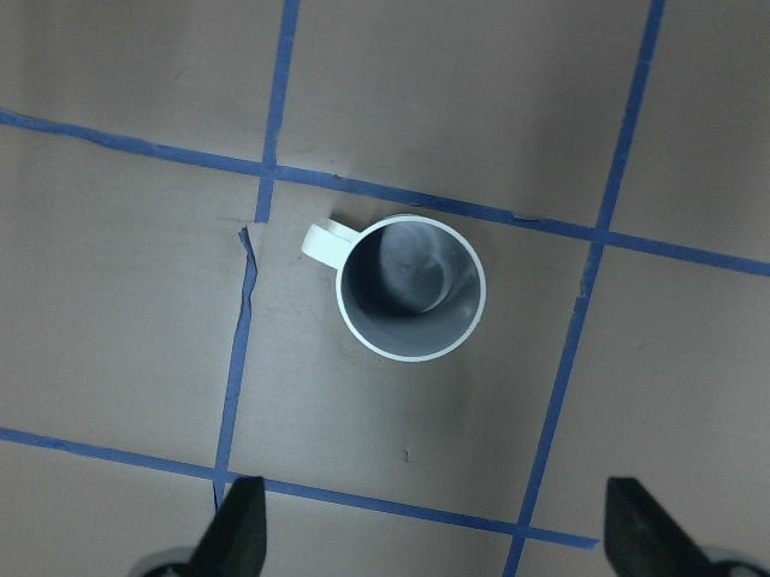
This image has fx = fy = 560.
(1) How far does the cup lie from the point of view of this shot? Measure in mm. Leave out the unit.
Solution: 372
(2) How far vertically does the cup sit from the gripper's forward line, in the gripper's own frame? Measure in mm. Leave out the unit. Use signs: + is down.
Solution: -45
